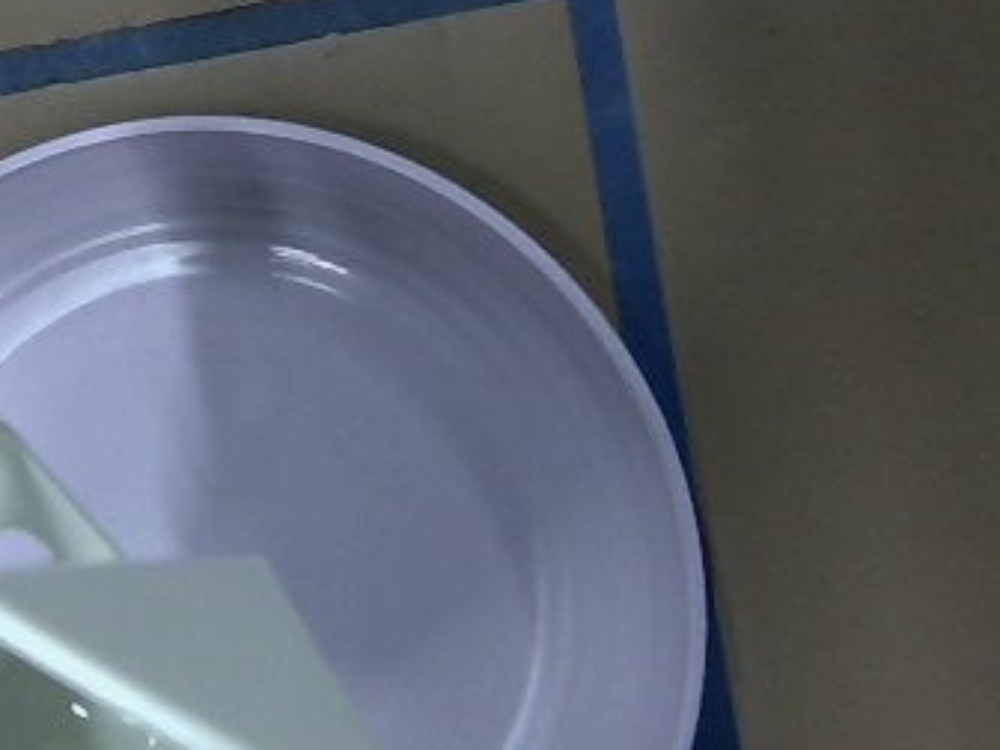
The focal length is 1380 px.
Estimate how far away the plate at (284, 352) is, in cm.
27.0
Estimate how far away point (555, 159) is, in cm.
29.1
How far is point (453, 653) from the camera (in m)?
0.289
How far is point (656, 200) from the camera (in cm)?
28.9
